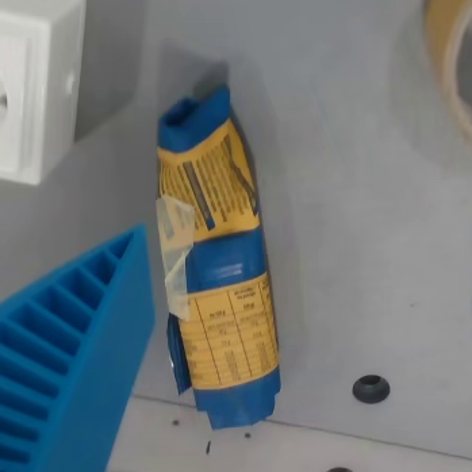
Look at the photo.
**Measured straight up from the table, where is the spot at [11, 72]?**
It's 4.6 cm up.

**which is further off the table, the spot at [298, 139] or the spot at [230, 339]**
The spot at [230, 339] is higher.

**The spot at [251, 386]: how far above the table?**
It's 2.8 cm up.

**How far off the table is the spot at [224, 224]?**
It's 2.2 cm up.

